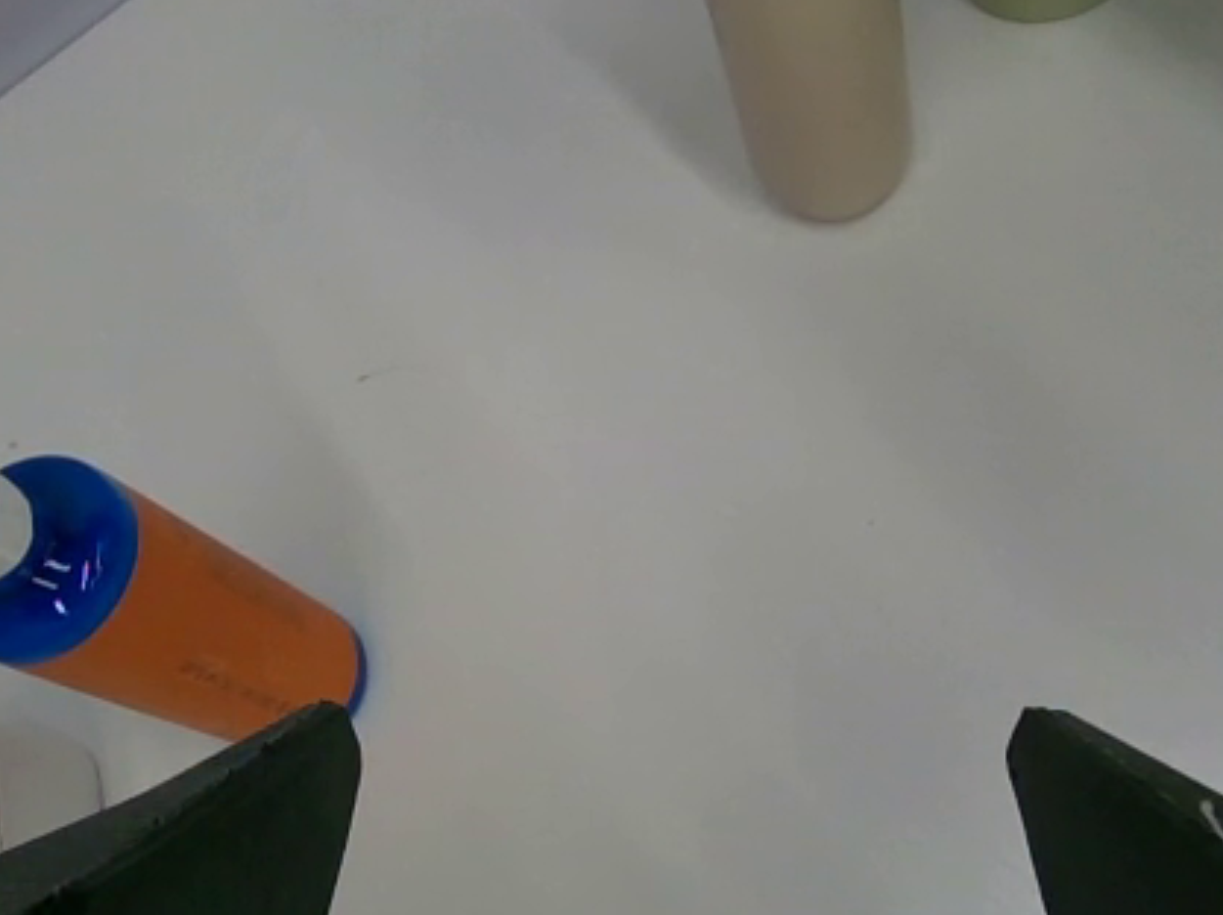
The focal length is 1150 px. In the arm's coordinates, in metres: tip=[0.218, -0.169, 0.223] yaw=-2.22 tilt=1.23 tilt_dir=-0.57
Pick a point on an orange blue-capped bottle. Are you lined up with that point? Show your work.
Orange blue-capped bottle: at (71, 579)
Spot straight below the gripper: (849, 896)
Gap right in the picture ≈ -0.177 m
Gap up in the picture ≈ 0.066 m
Picture right, in the arm's axes = (cos(yaw), sin(yaw)) = (cos(-2.22), sin(-2.22)) = (-0.605, -0.797)
Picture up, in the arm's axes = (-sin(yaw), cos(yaw)) = (0.797, -0.605)
Move = gap right × picture right + gap up × picture up = -0.177 × (-0.605, -0.797) + 0.066 × (0.797, -0.605) = (0.160, 0.101) m
Goal = tip + move = (0.218, -0.169) + (0.160, 0.101) = (0.378, -0.068) m
Length of the move = √(0.160² + 0.101²) = 0.189 m
Lined up (within 0.02 m)? 0.189 ≥ 0.02, so no
